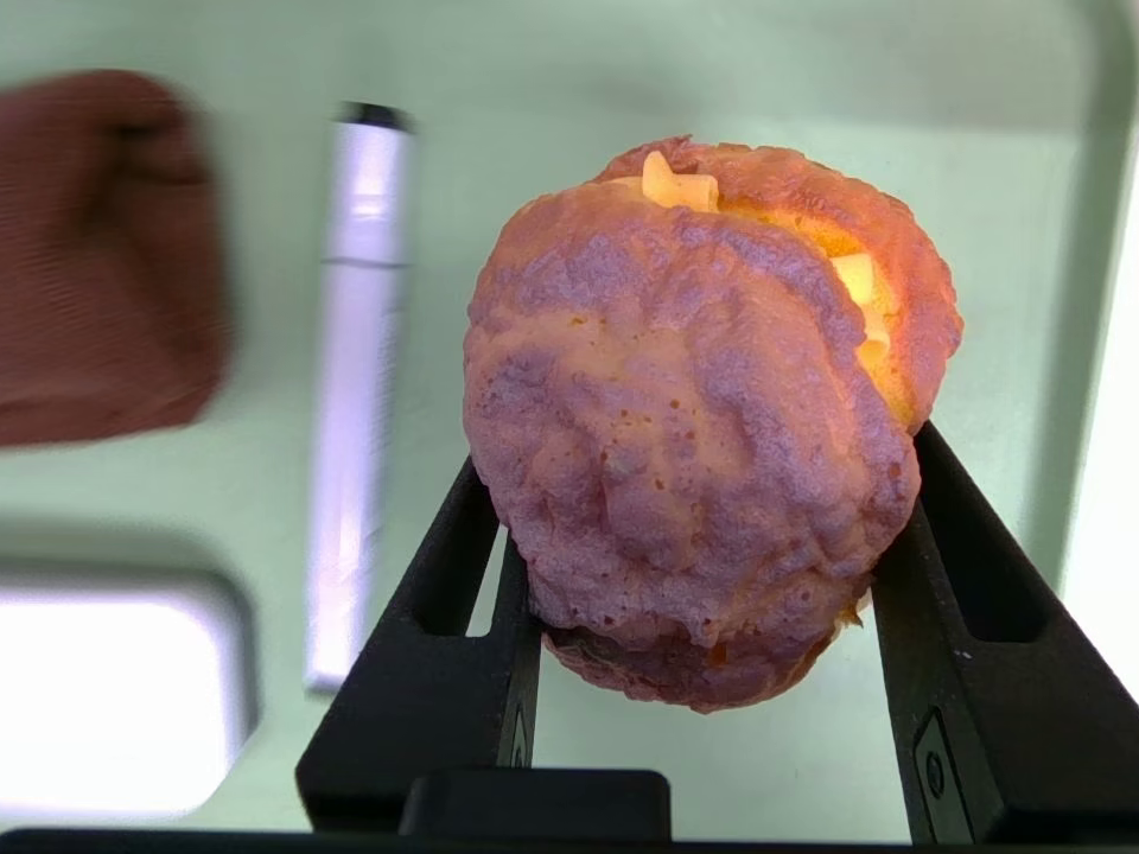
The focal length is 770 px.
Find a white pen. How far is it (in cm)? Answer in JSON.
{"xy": [373, 140], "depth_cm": 17.9}
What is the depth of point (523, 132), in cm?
18.9
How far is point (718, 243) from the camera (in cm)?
8.8
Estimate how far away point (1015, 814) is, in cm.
6.9
